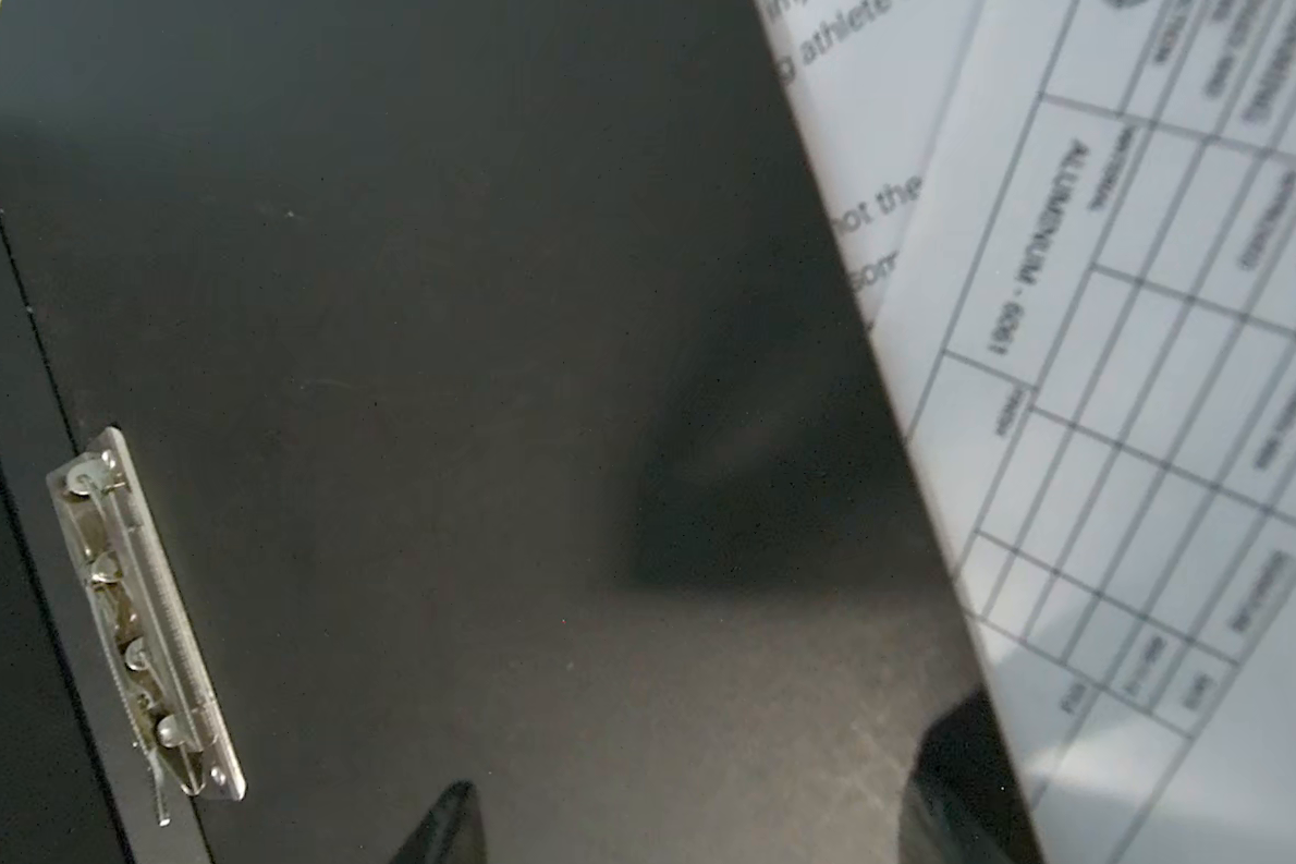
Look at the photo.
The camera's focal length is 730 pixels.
**Suppose the metal clip gets flicked horizontally so it leaves the picture as soon as possible. Does it go right or left?**
Left

**To move the metal clip to the centre of the picture, should it be slid right or left?**
Right

